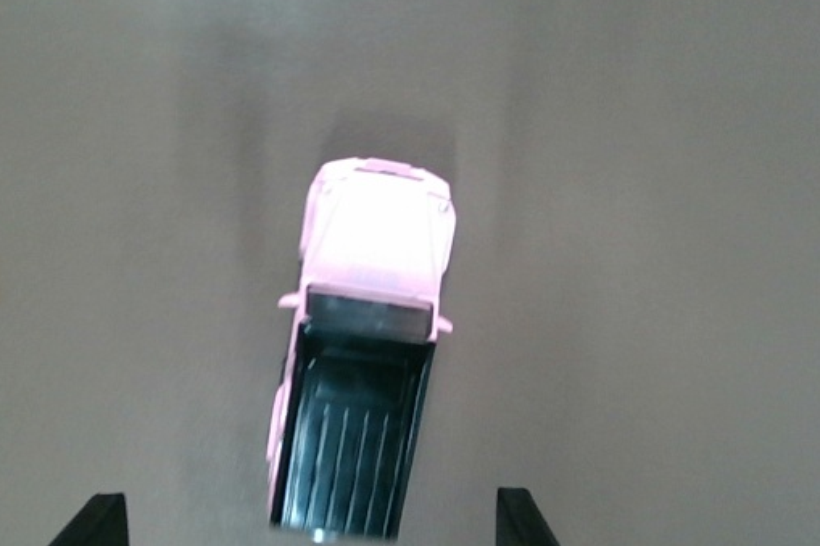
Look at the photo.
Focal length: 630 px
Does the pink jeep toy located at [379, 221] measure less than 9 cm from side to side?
Yep.
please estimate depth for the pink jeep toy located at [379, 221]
0.191 m.
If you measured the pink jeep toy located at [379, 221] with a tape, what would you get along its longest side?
0.116 m.
